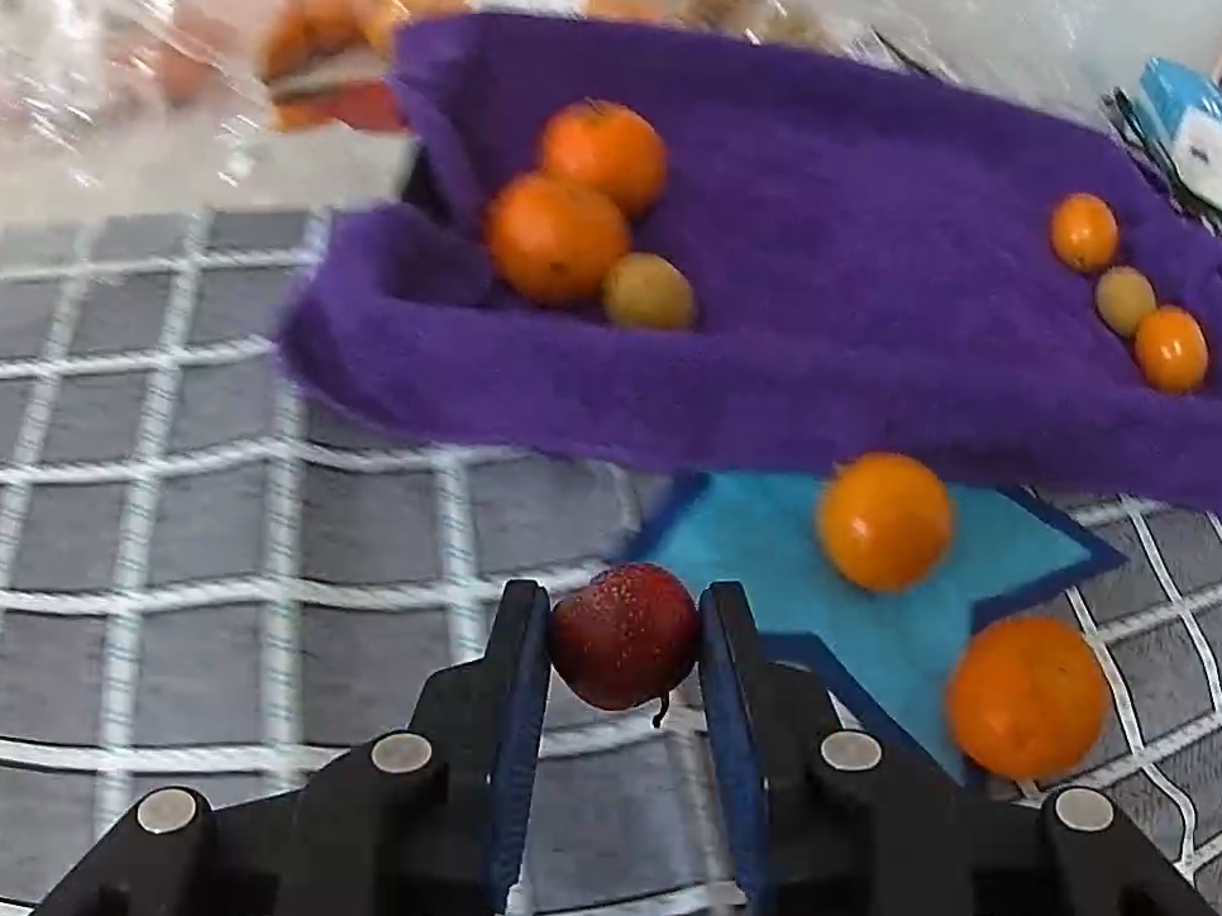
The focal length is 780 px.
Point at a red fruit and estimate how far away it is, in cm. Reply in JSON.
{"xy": [623, 638], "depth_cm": 11.1}
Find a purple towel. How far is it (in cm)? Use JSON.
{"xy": [855, 222], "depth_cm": 28.9}
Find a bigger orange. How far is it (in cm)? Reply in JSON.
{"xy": [1024, 701], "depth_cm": 14.2}
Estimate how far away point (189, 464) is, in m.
0.179
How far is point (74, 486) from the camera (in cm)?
16.9
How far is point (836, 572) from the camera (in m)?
0.190
